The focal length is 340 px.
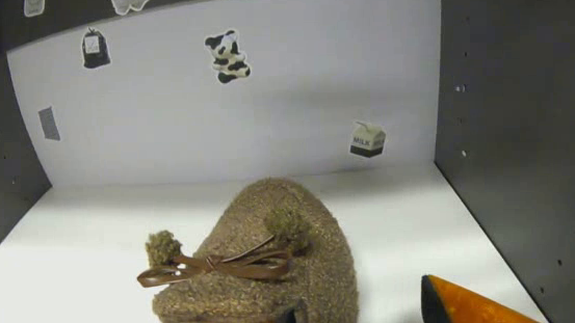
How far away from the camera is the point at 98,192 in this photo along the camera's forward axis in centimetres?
39.5

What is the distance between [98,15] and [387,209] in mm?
376

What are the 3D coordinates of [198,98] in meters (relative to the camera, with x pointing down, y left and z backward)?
(-0.072, 0.096, -0.334)

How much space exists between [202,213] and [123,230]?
3.63 inches

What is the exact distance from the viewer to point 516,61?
16.6cm

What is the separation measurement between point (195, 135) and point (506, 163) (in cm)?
30.6

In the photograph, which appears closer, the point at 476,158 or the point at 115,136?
the point at 476,158

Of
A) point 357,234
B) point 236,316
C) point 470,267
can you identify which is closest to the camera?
point 236,316

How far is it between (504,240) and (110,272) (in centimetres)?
33.5

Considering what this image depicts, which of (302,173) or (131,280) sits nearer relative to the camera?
(131,280)

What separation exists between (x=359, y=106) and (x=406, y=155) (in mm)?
93

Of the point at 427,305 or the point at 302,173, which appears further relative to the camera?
the point at 302,173

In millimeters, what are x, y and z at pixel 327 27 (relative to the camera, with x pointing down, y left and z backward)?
(-143, -34, -289)

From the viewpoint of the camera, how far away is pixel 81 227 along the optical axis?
324 millimetres

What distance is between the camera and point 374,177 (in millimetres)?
367

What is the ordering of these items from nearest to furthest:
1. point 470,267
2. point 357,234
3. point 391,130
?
point 470,267 → point 357,234 → point 391,130

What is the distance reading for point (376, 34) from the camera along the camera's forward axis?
291 millimetres

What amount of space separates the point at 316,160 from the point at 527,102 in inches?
9.66

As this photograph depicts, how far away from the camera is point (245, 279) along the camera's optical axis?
14.8 centimetres

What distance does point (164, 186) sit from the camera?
395 millimetres

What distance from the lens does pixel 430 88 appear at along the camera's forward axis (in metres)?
0.32

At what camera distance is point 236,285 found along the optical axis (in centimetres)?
14.2

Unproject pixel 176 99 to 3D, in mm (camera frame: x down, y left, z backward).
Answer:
(-71, 121, -335)
